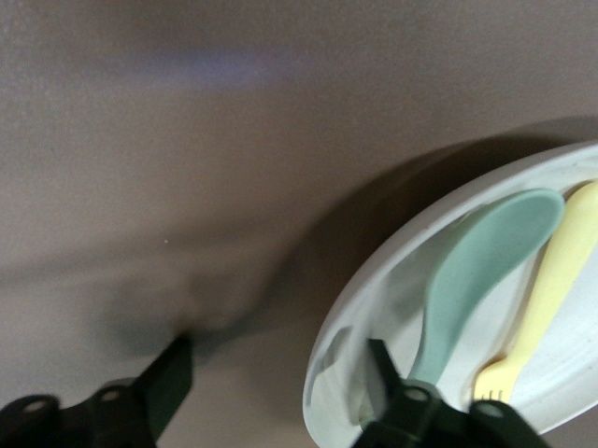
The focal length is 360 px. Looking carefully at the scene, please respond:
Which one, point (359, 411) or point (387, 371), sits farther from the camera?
point (359, 411)

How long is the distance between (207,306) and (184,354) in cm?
2.3

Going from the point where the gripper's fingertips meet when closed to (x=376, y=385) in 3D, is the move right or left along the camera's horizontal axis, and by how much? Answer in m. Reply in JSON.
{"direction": "right", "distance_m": 0.038}

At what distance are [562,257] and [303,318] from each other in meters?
0.11

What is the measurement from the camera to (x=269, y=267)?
0.14 m

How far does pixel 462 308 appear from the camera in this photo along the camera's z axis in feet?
0.48

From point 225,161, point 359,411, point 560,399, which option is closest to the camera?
point 225,161

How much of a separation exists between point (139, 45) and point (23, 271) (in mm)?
80

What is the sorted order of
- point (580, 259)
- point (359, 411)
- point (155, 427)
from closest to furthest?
1. point (155, 427)
2. point (580, 259)
3. point (359, 411)

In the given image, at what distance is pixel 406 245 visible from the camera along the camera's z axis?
111 millimetres

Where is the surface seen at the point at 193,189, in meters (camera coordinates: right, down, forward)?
(-0.033, -0.012, 0.111)

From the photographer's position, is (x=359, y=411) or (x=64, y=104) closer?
(x=64, y=104)

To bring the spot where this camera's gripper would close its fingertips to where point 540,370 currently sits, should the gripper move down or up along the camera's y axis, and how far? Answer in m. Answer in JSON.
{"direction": "down", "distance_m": 0.022}

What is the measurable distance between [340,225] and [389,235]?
0.86 inches

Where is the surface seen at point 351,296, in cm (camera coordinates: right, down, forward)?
(1.6, 2.2, 11.8)

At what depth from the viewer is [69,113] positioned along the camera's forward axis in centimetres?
9.2

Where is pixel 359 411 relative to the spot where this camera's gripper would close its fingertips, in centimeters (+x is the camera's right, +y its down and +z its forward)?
(4.0, 3.4, 2.5)

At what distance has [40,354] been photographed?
0.13 metres

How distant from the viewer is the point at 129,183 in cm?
10.6

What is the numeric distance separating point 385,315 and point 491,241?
0.186ft

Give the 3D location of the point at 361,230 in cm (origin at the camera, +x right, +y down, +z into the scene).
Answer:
(2.2, 0.1, 13.6)

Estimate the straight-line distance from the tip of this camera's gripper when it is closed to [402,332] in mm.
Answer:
60

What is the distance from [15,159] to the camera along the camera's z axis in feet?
0.31

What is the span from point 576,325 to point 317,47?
206 millimetres

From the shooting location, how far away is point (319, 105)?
106 mm

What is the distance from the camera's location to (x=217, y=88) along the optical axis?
3.82 inches

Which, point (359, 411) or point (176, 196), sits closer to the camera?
point (176, 196)
